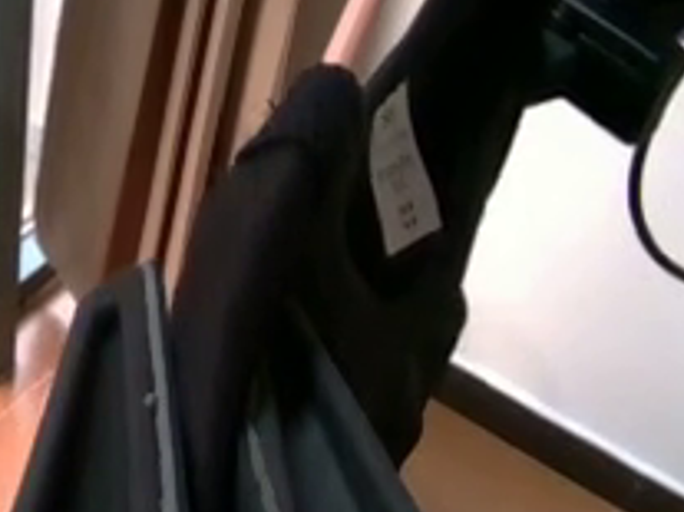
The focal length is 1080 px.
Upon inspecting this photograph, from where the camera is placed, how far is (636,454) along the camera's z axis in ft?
5.706

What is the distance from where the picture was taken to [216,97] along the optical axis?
1.335m

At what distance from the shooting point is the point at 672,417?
1674 millimetres

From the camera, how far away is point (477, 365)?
1773 millimetres

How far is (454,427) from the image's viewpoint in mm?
1822

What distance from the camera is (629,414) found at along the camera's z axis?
1711 millimetres

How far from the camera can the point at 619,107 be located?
50.2 centimetres

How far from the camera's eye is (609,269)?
5.215 feet
